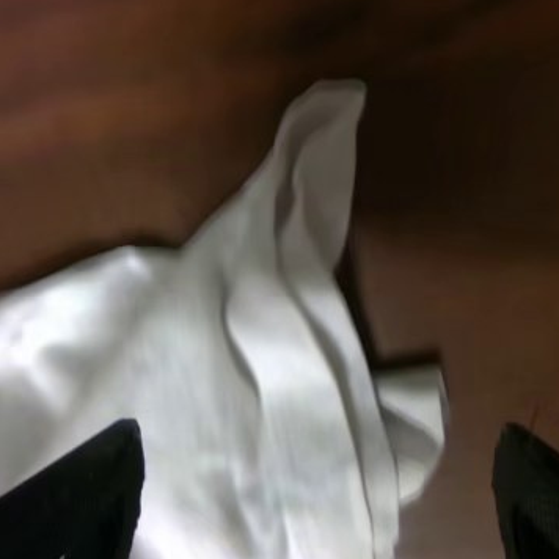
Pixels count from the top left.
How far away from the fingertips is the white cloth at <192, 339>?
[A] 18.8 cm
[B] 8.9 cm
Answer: [B]
